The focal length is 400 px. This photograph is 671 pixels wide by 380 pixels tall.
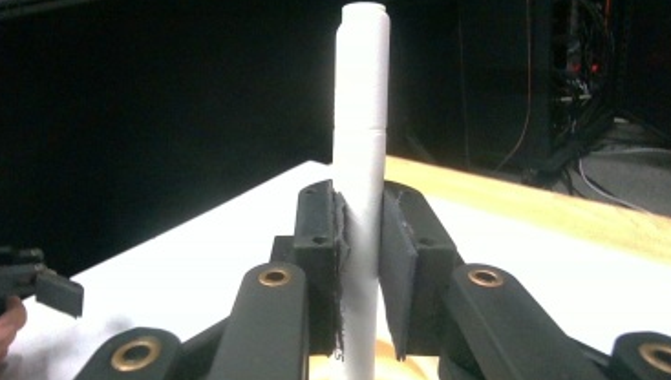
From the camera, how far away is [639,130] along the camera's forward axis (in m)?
1.83

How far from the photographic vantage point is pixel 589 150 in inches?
69.41

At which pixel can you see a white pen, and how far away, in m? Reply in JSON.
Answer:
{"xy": [357, 159], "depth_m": 0.084}

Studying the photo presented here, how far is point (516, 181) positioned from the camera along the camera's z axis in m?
1.57

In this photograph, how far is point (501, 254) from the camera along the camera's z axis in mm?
331

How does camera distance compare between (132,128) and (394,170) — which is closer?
(394,170)

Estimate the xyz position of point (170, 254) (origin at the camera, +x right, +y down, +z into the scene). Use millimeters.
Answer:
(-188, 74, 443)

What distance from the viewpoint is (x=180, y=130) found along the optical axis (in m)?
1.00

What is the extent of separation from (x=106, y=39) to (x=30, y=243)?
1.620 feet

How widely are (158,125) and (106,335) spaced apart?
0.73 m

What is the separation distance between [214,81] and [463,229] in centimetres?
85.6

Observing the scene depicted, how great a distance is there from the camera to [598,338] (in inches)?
9.66

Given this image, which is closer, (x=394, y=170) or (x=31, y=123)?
(x=394, y=170)

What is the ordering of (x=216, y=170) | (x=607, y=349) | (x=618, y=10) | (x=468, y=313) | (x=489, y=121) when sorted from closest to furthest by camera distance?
(x=468, y=313) → (x=607, y=349) → (x=216, y=170) → (x=489, y=121) → (x=618, y=10)

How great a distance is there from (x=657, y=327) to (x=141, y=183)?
0.99 metres

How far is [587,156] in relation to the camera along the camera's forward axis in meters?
1.73

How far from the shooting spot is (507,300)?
6.3cm

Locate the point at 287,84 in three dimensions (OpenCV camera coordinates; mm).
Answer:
(-141, -309, 1167)
